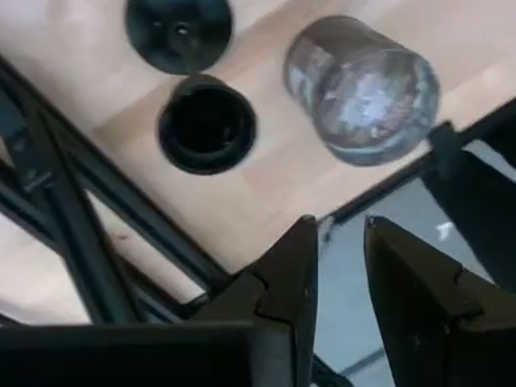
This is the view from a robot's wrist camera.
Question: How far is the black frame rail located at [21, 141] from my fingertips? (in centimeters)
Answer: 23.4 centimeters

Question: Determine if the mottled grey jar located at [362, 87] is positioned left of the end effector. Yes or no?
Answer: no

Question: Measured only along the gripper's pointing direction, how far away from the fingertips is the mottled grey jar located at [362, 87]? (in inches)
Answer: 5.8 inches

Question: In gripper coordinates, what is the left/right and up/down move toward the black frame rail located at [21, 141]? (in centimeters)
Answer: left by 18.1 centimeters; down by 2.3 centimeters

